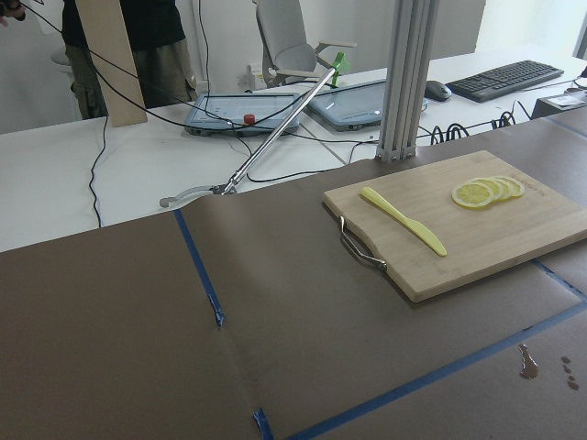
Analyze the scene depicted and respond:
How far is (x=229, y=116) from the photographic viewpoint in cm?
110.5

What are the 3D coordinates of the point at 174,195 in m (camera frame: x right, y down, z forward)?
(-0.244, -0.055, 0.875)

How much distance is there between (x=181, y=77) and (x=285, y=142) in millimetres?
658

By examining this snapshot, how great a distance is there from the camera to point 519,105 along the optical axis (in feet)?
3.98

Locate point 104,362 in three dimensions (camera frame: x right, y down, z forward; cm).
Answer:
(-19.7, 14.5, 44.1)

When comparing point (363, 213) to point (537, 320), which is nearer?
point (537, 320)

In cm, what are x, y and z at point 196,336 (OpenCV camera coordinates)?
(-10.6, 12.5, 46.6)

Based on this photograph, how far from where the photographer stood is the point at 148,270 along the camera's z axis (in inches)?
21.60

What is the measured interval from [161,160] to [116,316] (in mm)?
570

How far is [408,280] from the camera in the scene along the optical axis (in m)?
0.51

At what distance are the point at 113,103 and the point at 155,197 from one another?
1.267 feet

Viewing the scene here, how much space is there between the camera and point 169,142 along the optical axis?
106.7 cm

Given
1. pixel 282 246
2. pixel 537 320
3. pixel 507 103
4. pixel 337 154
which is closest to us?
pixel 537 320

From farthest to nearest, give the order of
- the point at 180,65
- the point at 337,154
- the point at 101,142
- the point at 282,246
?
the point at 180,65 → the point at 101,142 → the point at 337,154 → the point at 282,246

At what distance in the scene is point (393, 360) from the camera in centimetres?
43.9

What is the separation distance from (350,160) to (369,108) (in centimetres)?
24.4

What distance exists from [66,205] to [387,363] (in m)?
0.71

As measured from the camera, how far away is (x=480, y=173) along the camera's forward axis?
0.69 m

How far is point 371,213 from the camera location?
613 millimetres

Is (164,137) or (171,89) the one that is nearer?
(164,137)

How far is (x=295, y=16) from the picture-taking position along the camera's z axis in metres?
2.07

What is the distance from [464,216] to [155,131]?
2.705ft
